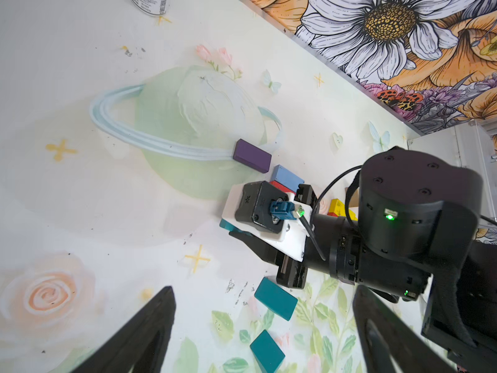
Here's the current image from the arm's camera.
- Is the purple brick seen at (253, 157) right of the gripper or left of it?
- Hmm, left.
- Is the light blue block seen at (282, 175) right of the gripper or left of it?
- Hmm, right.
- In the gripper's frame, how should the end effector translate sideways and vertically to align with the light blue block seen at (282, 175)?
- It's 2.7 cm right and 6.4 cm down.
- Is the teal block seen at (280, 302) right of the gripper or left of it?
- Hmm, right.
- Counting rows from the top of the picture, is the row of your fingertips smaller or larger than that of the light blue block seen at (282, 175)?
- The row number is larger for the fingertips.
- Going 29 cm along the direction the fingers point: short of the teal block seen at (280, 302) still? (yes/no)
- No
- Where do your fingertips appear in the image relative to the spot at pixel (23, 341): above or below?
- The fingertips appear above the spot at pixel (23, 341) in the image.
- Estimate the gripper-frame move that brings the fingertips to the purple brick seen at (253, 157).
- Move 2.1 cm left, 3.0 cm down and 24.5 cm forward.
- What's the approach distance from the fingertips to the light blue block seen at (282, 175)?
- About 25.7 cm, forward only.
